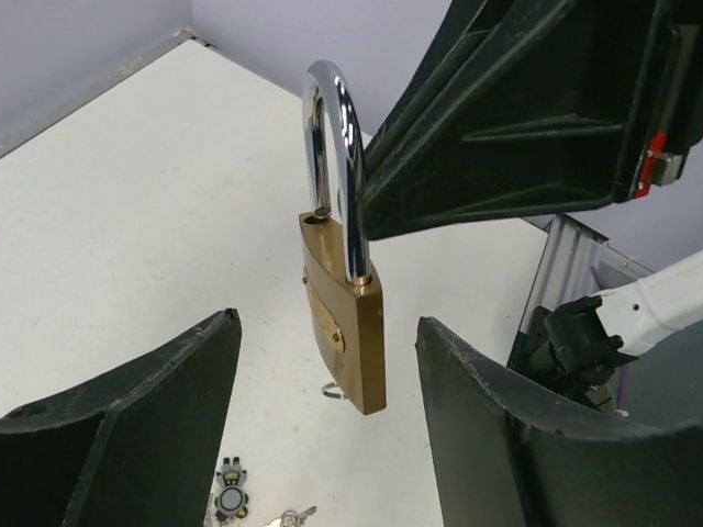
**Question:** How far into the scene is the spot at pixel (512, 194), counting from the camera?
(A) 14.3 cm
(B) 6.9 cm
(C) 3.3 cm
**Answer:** A

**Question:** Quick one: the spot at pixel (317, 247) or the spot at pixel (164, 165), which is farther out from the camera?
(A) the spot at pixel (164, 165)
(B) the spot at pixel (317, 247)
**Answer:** A

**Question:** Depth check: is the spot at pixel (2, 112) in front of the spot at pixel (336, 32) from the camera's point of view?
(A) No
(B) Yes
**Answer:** B

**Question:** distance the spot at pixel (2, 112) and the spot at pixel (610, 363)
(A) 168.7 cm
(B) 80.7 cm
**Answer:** B

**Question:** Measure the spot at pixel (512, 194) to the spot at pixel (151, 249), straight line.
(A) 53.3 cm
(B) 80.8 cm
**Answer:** A

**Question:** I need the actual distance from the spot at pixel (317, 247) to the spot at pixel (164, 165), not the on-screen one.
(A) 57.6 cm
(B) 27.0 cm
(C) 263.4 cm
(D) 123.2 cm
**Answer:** A

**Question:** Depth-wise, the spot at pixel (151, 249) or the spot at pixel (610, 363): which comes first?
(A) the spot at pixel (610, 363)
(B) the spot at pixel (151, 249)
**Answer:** A

